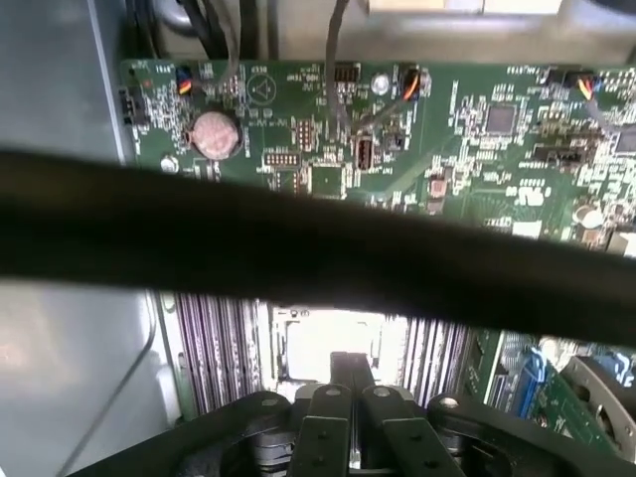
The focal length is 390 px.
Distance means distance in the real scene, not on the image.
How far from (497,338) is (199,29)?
188 mm

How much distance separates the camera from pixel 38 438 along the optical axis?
0.417ft

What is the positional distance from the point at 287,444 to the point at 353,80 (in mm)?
135

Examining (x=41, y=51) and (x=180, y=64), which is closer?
(x=41, y=51)

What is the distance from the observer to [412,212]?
0.184 meters

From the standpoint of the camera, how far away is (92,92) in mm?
152

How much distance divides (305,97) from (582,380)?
0.180 m

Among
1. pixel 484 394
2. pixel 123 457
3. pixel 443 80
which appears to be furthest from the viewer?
pixel 484 394

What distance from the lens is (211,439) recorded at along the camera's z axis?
0.293 ft

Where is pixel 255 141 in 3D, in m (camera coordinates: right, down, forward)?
(-0.028, -0.045, 0.174)

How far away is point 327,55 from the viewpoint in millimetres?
164

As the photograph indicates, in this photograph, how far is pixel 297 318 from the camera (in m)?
0.202

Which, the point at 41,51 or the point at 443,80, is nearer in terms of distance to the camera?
the point at 41,51

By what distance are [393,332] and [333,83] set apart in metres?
0.129

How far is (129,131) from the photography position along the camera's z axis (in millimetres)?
173

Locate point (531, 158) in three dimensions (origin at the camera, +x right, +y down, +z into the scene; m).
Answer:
(0.094, -0.037, 0.172)

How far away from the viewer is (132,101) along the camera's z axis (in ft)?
0.546

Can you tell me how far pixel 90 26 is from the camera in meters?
0.150

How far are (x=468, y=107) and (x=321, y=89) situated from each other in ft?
0.205

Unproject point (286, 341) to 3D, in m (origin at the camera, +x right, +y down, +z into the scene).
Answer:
(-0.017, 0.052, 0.209)

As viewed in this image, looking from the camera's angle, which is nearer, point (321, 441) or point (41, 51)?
point (321, 441)

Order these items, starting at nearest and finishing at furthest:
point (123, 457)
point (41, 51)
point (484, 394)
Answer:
point (123, 457) < point (41, 51) < point (484, 394)
